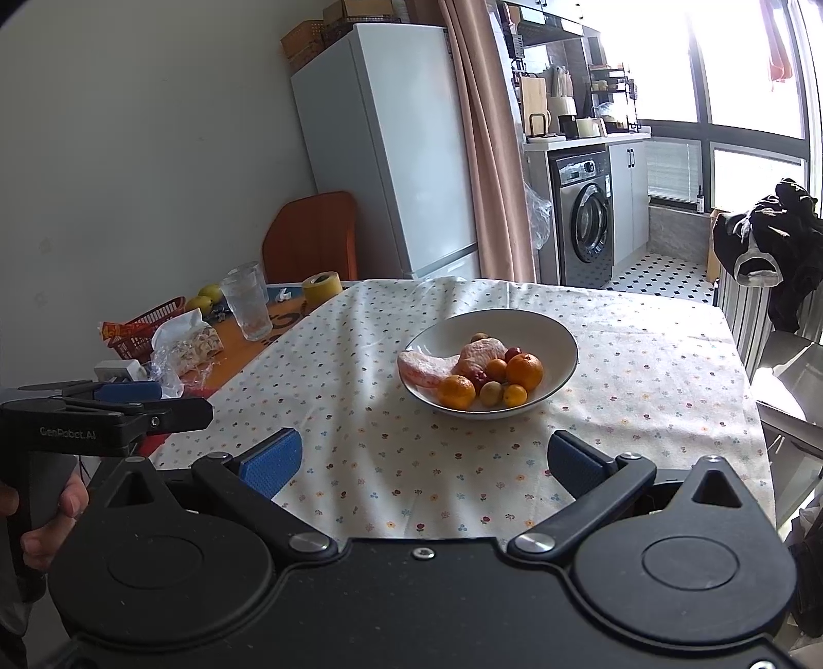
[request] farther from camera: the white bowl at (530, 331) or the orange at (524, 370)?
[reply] the white bowl
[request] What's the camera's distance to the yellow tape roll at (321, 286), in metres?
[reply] about 0.740 m
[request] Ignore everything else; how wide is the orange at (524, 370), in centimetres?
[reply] about 4.1 cm
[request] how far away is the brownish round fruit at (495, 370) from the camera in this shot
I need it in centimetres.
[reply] about 42.8 cm
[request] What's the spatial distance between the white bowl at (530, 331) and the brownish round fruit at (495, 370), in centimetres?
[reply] about 9.1 cm
